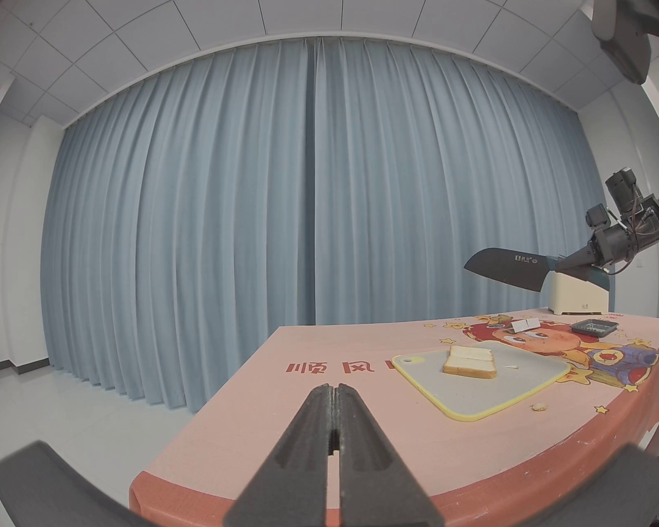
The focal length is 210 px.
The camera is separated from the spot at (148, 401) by 36.6 in.
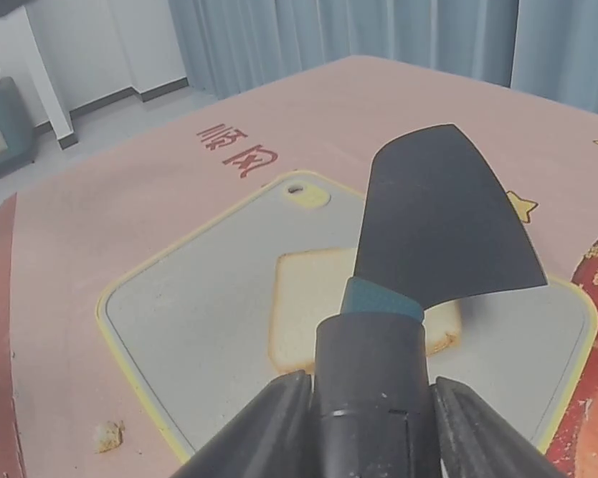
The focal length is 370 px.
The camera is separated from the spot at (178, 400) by 7.3 in.
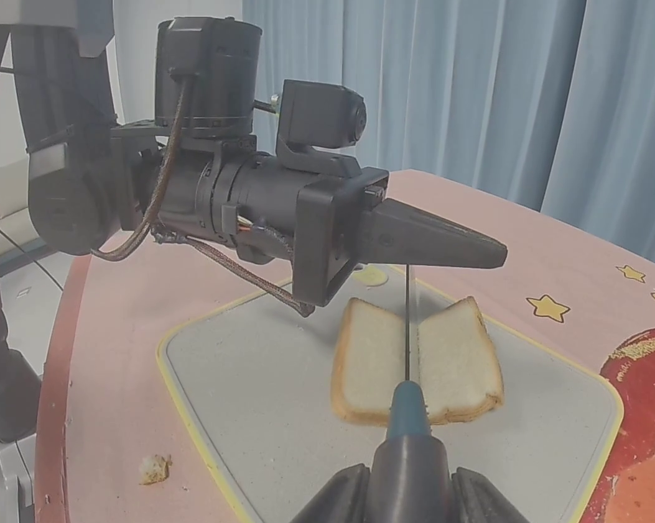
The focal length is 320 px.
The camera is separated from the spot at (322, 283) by 5.3 in.
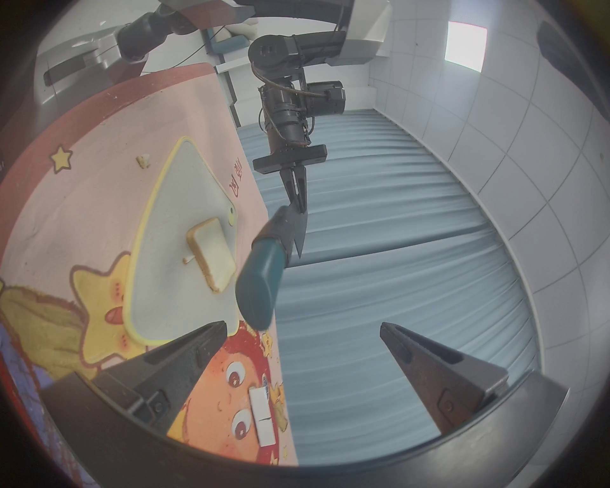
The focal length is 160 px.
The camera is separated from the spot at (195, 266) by 7.0 in.
